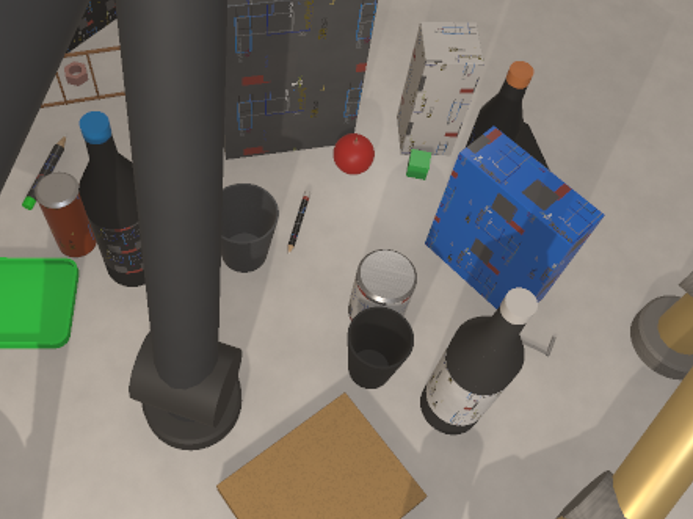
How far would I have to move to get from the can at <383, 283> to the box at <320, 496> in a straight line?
257 millimetres
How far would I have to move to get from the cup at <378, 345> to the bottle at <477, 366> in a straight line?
218 millimetres
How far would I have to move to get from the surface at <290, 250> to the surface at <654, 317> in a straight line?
487 millimetres
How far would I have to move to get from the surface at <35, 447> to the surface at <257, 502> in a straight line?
276 millimetres
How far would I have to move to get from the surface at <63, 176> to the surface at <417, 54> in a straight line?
491 millimetres
